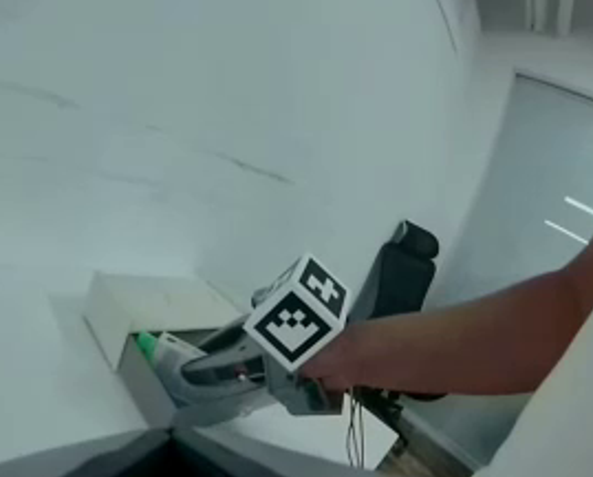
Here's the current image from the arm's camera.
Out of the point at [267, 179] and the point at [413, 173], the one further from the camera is the point at [413, 173].
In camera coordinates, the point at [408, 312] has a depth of 6.7 feet.
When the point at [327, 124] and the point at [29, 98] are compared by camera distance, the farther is the point at [327, 124].
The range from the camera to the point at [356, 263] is 5.5 feet.
